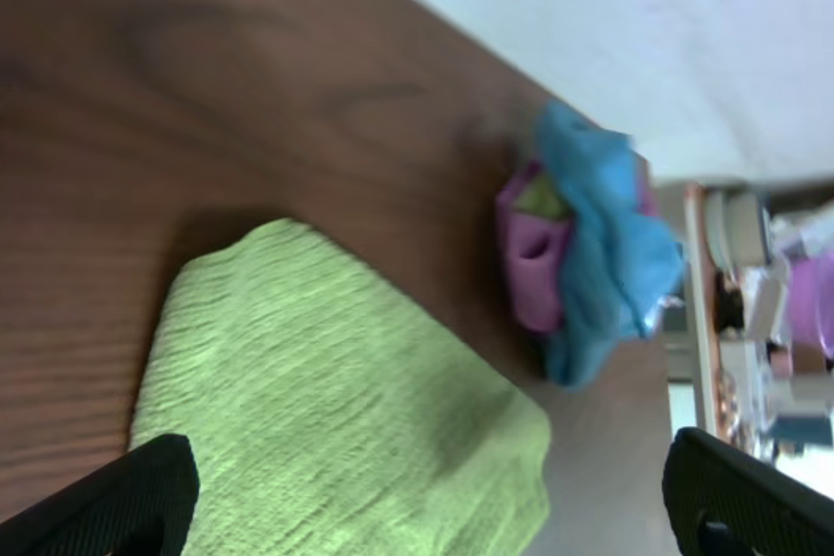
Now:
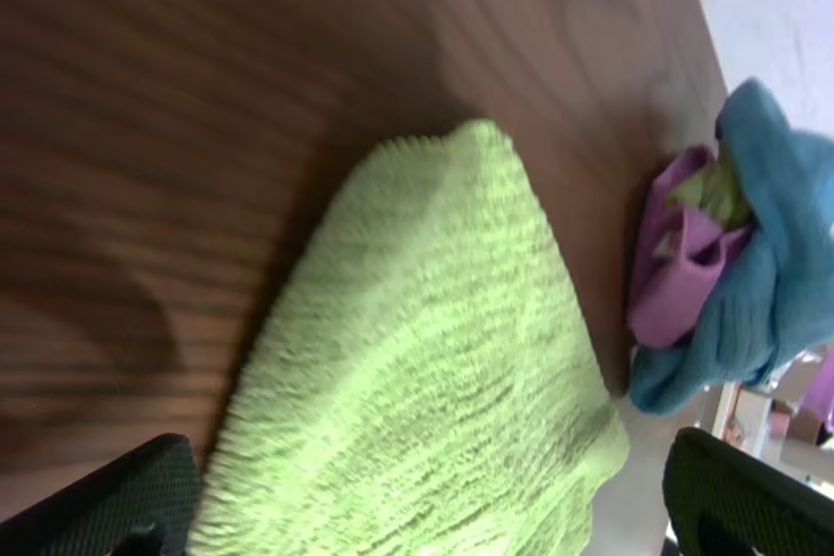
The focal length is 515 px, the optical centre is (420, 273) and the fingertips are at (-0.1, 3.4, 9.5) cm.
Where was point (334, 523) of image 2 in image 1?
[242, 521]
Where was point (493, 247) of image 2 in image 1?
[317, 298]
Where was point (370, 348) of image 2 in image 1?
[223, 391]
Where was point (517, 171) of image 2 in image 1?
[318, 243]
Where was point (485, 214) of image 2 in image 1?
[299, 279]
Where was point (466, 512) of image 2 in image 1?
[368, 497]
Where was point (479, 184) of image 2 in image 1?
[283, 262]
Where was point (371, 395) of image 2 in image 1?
[243, 424]
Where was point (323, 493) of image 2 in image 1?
[224, 500]
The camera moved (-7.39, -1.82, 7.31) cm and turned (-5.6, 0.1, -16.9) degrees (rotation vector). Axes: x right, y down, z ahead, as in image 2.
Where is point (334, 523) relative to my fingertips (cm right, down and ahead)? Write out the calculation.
In image 1: (242, 521)
Lens distortion: small
Corrected for the turn = (242, 521) rotated by (5.6, -0.1, 16.9) degrees = (192, 403)
Disparity in x = 192 - 334 = -142 px
Pixels from centre = 192 - 420 = -228 px
Depth = (focal length * move right - pixels from centre * move ahead) / disparity = (515 * (-7.39) - (-228) * 7.31) / (-142) = (-3805.85 - (-1666.68)) / (-142) = -2139.17 / (-142) = 15.1 cm
Right of the camera = (x - centre x) * depth / focal length = (334 - 420) * 15.1 / 515 = -2.5 cm
Down from the camera = (y - centre y) * depth / focal length = (523 - 273) * 15.1 / 515 = 7.3 cm
Offset = (right, down, depth) - fingertips = (-2.5, 7.3, 15.1) - (-0.1, 3.4, 9.5) = (-2.4, 3.9, 5.6) cm
If I closed now, would that point be between the fingertips? no
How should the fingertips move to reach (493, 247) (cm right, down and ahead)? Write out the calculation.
In image 1: (317, 298)
Lens distortion: small
Corrected for the turn = (317, 298) rotated by (5.6, -0.1, 16.9) degrees = (320, 217)
Disparity in x = 320 - 493 = -173 px
Pixels from centre = 320 - 420 = -100 px
Depth = (focal length * move right - pixels from centre * move ahead) / disparity = (515 * (-7.39) - (-100) * 7.31) / (-173) = (-3805.85 - (-731)) / (-173) = -3074.85 / (-173) = 17.8 cm
Right of the camera = (x - centre x) * depth / focal length = (493 - 420) * 17.8 / 515 = 2.5 cm
Down from the camera = (y - centre y) * depth / focal length = (247 - 273) * 17.8 / 515 = -0.9 cm
Offset = (right, down, depth) - fingertips = (2.5, -0.9, 17.8) - (-0.1, 3.4, 9.5) = (2.6, -4.3, 8.3) cm
If I closed now, would that point be between the fingertips? no
